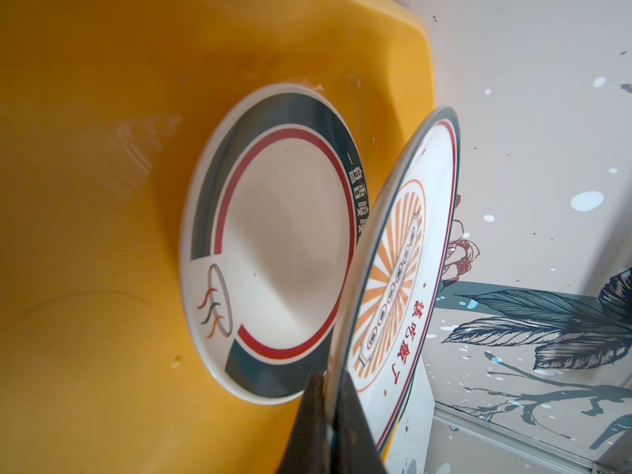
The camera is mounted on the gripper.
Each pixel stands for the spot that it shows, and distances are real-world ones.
What is the distance between the spot at (568,149) and the spot at (495,259), measured point to point? Reply in plain English.
Between the spot at (568,149) and the spot at (495,259), the distance is 159 mm.
i need the depth for the sunburst plate at pixel (401,263)
Reply in plain English.
Measured from the camera, the sunburst plate at pixel (401,263) is 162 mm away.
Identify the one closer to the camera: the bin at pixel (72,205) or the spot at (501,320). Reply in plain English.
Measured from the camera, the closer of the bin at pixel (72,205) and the spot at (501,320) is the bin at pixel (72,205).
what is distance of the spot at (379,355) to the camera
Reply in plain English.
From the viewpoint of this photo, the spot at (379,355) is 162 mm away.
how far away is the spot at (568,149) from the camera in this shot
Reply in plain English.
The depth at the spot at (568,149) is 218 mm.
In terms of depth, which comes first from the camera: the spot at (544,125) or the spot at (205,407)? Reply in plain English.
Between the spot at (544,125) and the spot at (205,407), the one that comes first in depth is the spot at (205,407).
Who's closer to the camera, the spot at (143,168) or the spot at (495,259)? Reply in plain English.
Weighing the spot at (143,168) against the spot at (495,259) for camera distance, the nearer is the spot at (143,168).
What distance is there between the bin at pixel (72,205) and the sunburst plate at pixel (401,263)? Reply in plain English.
From the bin at pixel (72,205) to the sunburst plate at pixel (401,263) it is 153 mm.
